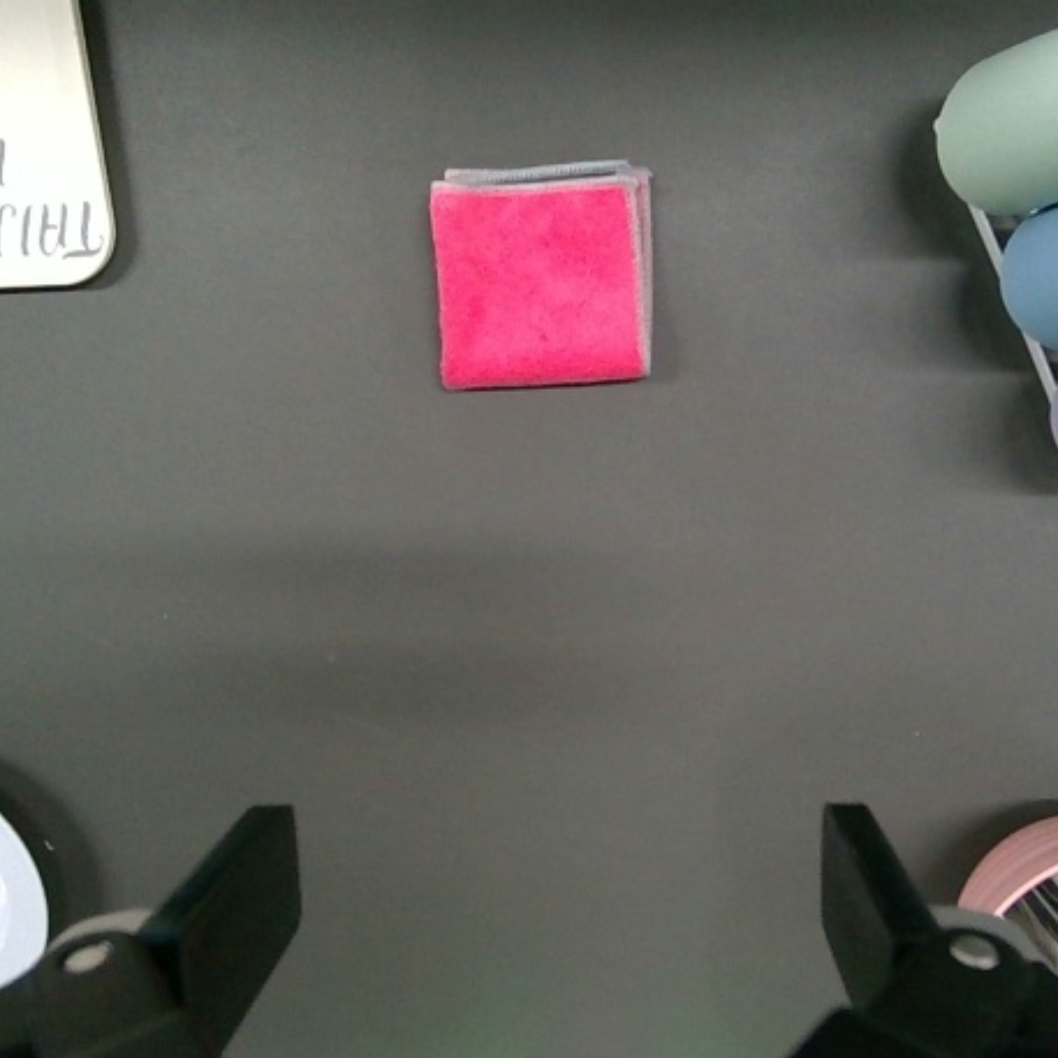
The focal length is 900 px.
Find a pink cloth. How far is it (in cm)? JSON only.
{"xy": [540, 248], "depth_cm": 49.8}
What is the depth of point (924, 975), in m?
0.100
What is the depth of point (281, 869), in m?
0.146
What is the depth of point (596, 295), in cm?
50.3
